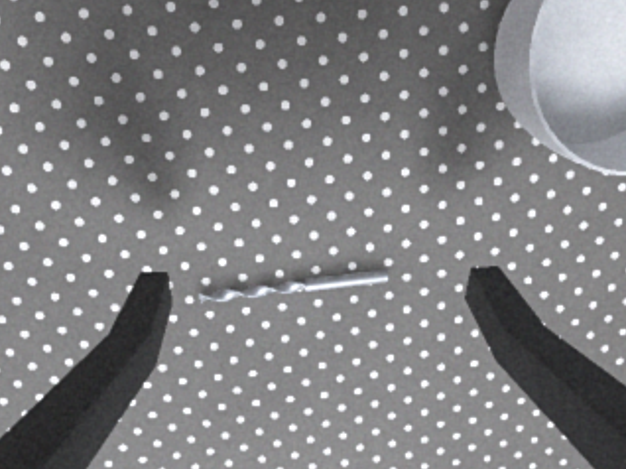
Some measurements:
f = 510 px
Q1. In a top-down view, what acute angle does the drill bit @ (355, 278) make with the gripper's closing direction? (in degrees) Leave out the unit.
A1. 4

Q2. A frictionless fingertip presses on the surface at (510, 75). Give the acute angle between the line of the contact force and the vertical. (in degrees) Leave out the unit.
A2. 82

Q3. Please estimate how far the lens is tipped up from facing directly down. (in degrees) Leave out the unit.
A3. 22

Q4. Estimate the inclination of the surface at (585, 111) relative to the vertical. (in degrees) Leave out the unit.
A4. 90

